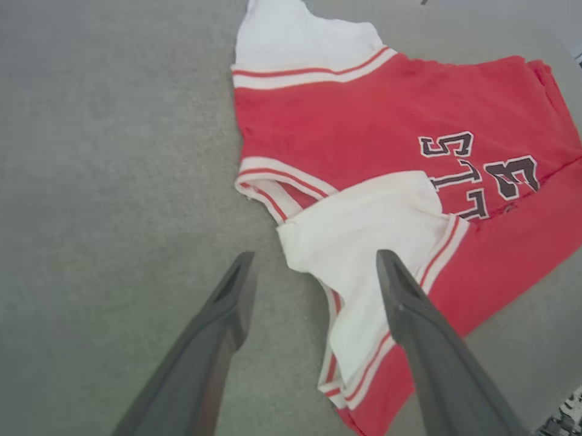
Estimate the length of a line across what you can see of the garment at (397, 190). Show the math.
Physical span: about 32.8 cm
Endpoints: (242, 22), (504, 305)
Span in the image = sqrt((504 - 242)^2 + (305 - 22)^2) = 386 px
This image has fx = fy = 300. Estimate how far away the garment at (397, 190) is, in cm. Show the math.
Depth = focal length * physical span / span in the image = 300 * 32.8 / 386 = 25.5 cm
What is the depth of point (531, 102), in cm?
36.6
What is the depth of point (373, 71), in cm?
27.5
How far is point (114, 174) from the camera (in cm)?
17.9
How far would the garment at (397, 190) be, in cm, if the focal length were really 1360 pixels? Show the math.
Depth = focal length * physical span / span in the image = 1360 * 32.8 / 386 = 115.6 cm
